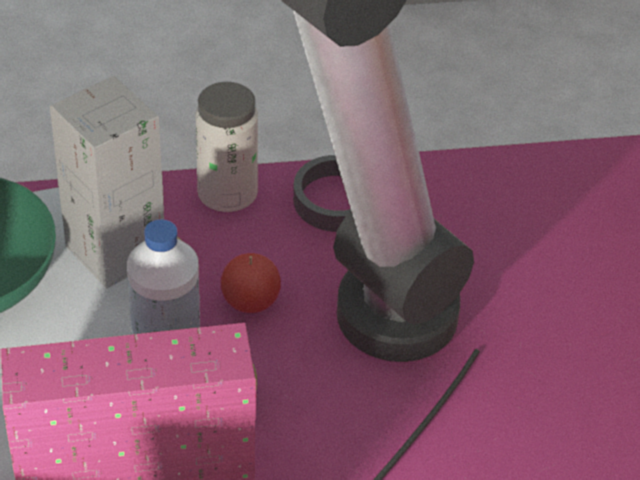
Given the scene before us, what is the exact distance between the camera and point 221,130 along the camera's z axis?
1694 millimetres

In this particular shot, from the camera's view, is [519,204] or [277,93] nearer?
[519,204]

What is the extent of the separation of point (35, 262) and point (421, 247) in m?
0.403

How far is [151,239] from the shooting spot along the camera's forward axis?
5.083 feet

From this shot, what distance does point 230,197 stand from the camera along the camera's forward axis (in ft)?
5.768

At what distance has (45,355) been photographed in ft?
4.643

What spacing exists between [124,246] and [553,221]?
45.5 cm

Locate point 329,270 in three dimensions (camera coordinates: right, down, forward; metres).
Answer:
(0.010, 0.031, 1.728)

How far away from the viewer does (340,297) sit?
1659mm

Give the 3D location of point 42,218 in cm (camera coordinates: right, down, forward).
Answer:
(-28.0, -2.2, 170.3)

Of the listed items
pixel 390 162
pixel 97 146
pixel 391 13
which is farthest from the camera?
pixel 97 146

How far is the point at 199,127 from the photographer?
1.707 m

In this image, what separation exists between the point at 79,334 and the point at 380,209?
0.353m

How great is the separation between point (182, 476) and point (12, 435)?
0.538ft

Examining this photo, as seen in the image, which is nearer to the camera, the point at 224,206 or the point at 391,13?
the point at 391,13

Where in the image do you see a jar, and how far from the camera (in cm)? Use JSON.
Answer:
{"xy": [227, 146], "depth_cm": 170.5}

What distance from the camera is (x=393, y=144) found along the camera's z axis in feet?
4.674

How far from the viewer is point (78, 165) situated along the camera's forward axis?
1.607 metres
